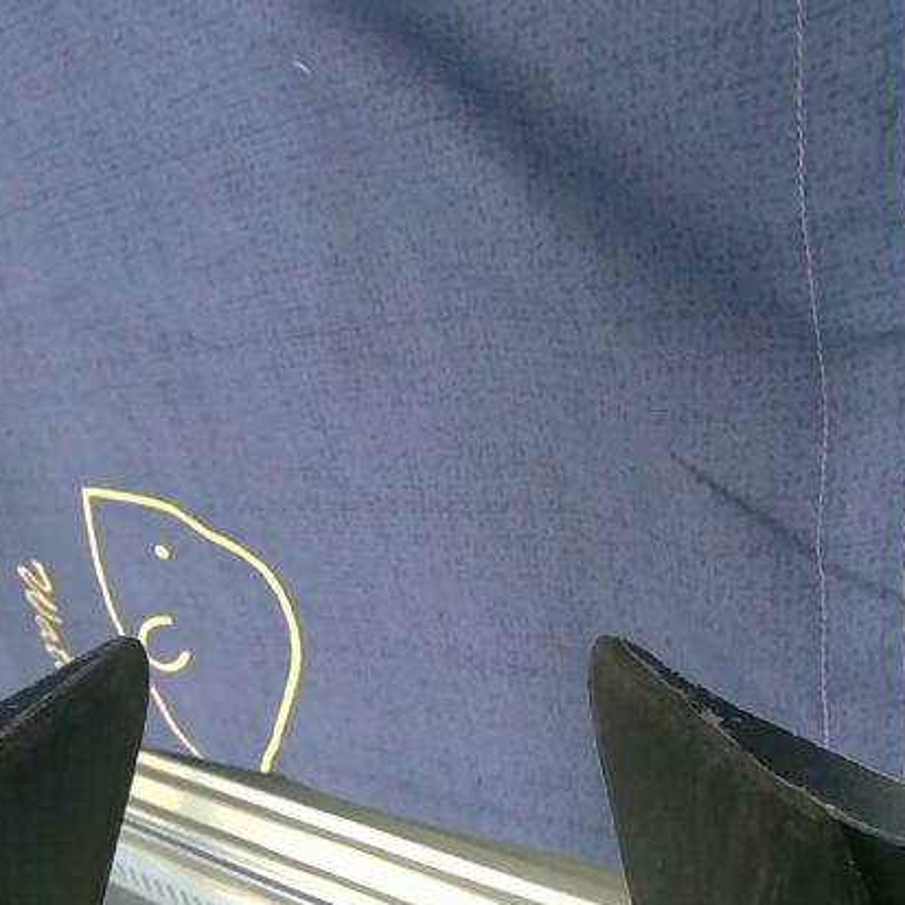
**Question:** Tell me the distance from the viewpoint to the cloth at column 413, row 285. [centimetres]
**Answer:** 24.9cm

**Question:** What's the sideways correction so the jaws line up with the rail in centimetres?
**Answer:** 0.4cm to the right

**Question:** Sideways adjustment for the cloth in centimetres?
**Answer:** 1.1cm to the right

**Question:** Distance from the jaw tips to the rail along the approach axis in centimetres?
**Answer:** 6.1cm

